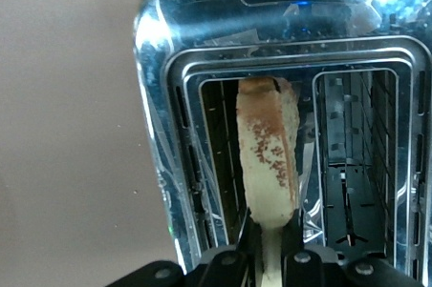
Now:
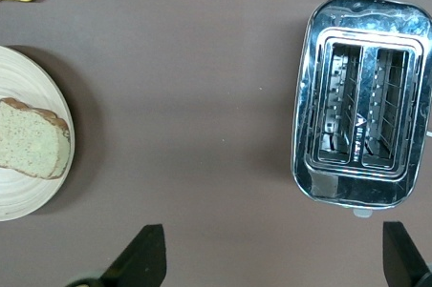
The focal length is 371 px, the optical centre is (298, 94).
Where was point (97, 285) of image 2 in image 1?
on the gripper
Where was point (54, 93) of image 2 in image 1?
out of view
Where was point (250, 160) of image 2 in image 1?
hidden
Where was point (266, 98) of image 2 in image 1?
hidden
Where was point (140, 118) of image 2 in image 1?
[7, 181]
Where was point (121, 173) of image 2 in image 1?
[16, 253]
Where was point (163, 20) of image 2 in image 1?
out of view
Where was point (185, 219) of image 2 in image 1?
out of view
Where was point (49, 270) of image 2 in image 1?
out of view
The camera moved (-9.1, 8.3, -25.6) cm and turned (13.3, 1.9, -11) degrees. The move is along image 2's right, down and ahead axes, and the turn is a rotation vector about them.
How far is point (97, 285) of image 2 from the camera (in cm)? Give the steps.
In image 1: it moves with the camera, so can't triangulate
Depth ≈ 10.7 cm
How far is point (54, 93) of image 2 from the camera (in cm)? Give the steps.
In image 1: out of view, so can't triangulate
Depth ≈ 60.1 cm
